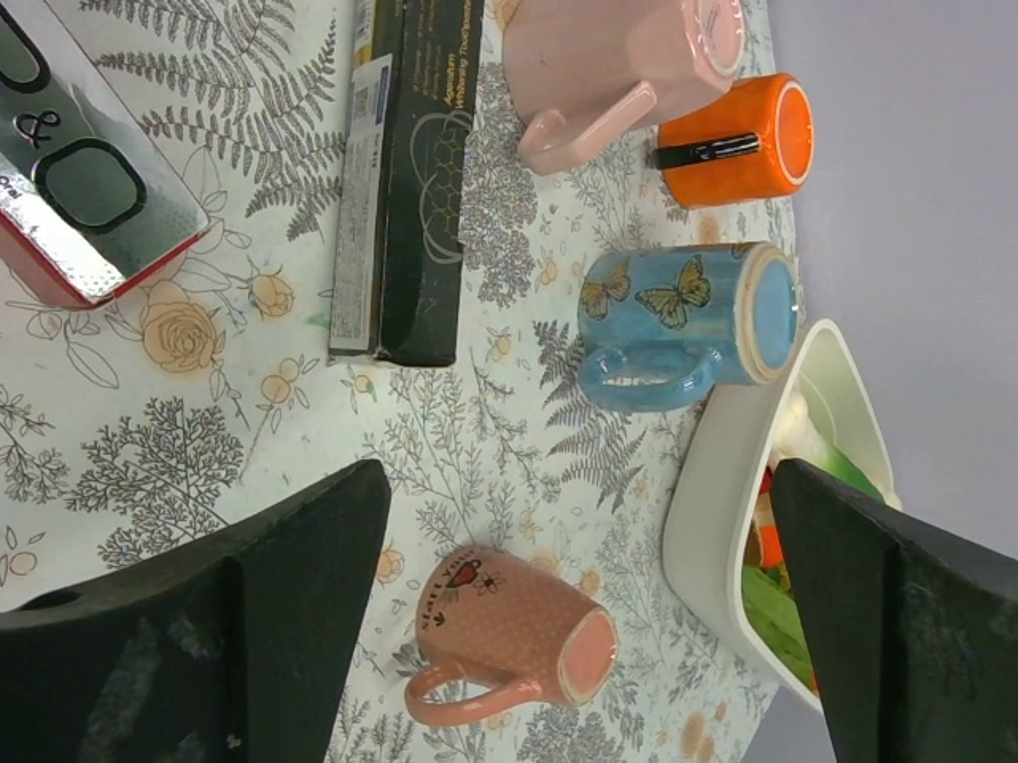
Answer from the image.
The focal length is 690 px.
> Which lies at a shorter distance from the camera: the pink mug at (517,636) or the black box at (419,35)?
the black box
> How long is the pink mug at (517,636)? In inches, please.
4.0 inches
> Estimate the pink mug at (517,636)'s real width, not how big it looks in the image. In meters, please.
0.069 meters
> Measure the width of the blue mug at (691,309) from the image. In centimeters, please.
13.3 centimeters
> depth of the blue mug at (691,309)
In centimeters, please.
38.9 centimeters
